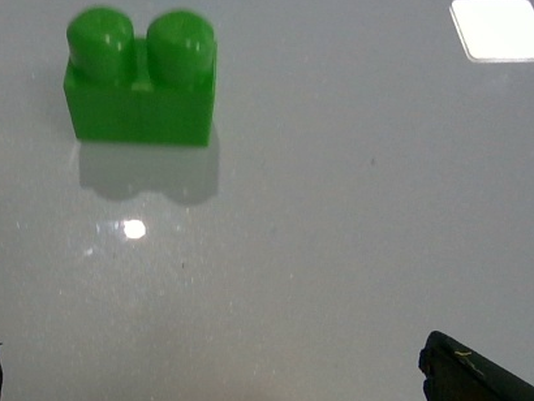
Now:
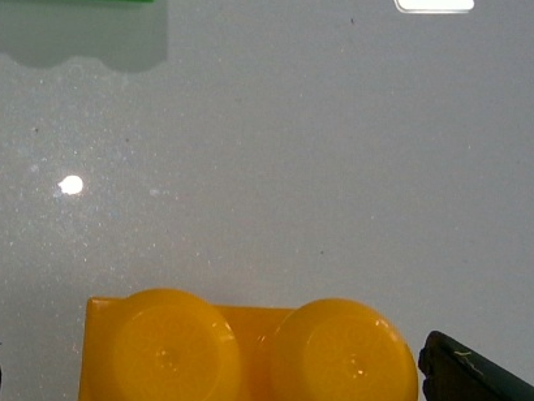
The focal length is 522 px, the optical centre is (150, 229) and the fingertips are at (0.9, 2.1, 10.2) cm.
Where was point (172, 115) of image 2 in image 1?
[220, 244]
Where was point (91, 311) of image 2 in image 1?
out of view
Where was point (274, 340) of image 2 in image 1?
out of view
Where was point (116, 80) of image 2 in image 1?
[176, 212]
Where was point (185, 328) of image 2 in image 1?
out of view
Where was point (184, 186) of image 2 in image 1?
[227, 306]
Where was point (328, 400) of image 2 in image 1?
out of view
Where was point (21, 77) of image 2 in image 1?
[102, 209]
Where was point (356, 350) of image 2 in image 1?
out of view
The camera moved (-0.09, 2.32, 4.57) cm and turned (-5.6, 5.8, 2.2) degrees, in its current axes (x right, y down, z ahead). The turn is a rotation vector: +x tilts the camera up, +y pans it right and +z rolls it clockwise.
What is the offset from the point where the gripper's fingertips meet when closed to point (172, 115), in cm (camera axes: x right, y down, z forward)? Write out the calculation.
Same point in image 1: (220, 244)
Lens distortion: small
Corrected for the turn = (220, 244) rotated by (5.6, -5.8, -2.2) degrees = (166, 191)
Disparity in y = 191 - 115 = 76 px
Pixels from centre = 191 - 229 = -38 px
Depth = (focal length * move down - pixels from centre * move ahead) / disparity = (522 * 2.32 - (-38) * 4.57) / 76 = (1211.04 - (-173.66)) / 76 = 1384.7 / 76 = 18.2 cm
Right of the camera = (x - centre x) * depth / focal length = (172 - 150) * 18.2 / 522 = 0.8 cm
Down from the camera = (y - centre y) * depth / focal length = (115 - 229) * 18.2 / 522 = -4.0 cm
Offset = (right, down, depth) - fingertips = (0.8, -4.0, 18.2) - (0.9, 2.1, 10.2) = (-0.1, -6.1, 8.0) cm
Between the fingers? no
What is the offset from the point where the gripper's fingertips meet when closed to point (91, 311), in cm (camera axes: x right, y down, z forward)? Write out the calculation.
Same point in image 1: out of view, so can't triangulate
Depth ≈ 9.5 cm
Right of the camera = (x - centre x) * depth / focal length = (91 - 150) * 9.5 / 522 = -1.1 cm
Down from the camera = (y - centre y) * depth / focal length = (311 - 229) * 9.5 / 522 = 1.5 cm
Offset = (right, down, depth) - fingertips = (-1.1, 1.5, 9.5) - (0.9, 2.1, 10.2) = (-2.0, -0.6, -0.7) cm
Between the fingers? yes
